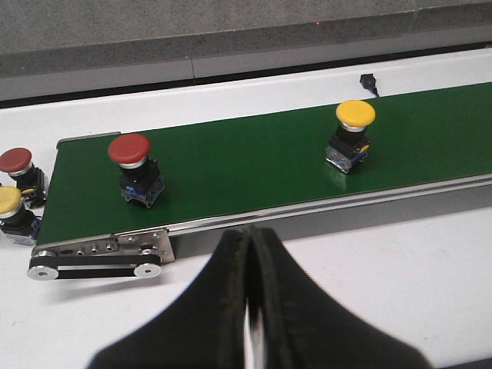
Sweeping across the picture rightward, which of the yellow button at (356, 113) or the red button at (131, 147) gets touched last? the yellow button
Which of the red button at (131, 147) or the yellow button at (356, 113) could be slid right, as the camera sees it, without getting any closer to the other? the yellow button
